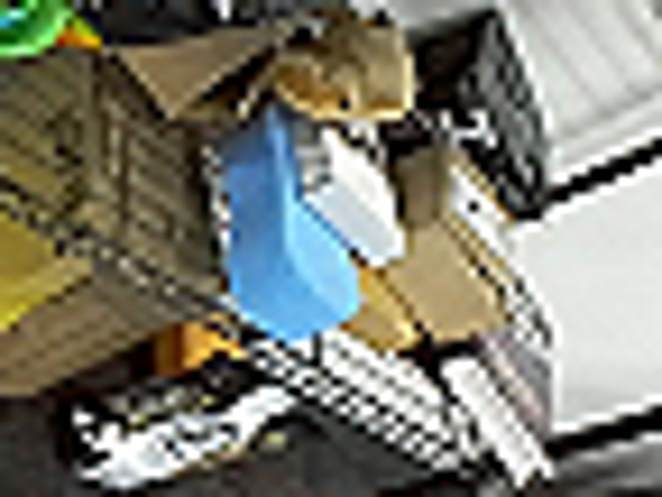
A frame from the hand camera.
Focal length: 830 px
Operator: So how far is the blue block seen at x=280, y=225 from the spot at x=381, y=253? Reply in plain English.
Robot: From the blue block seen at x=280, y=225 to the spot at x=381, y=253 it is 5.5 inches.
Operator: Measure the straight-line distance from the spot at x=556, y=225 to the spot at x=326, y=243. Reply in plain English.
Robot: From the spot at x=556, y=225 to the spot at x=326, y=243 it is 24.8 inches.
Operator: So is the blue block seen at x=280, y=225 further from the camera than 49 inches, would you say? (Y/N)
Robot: N
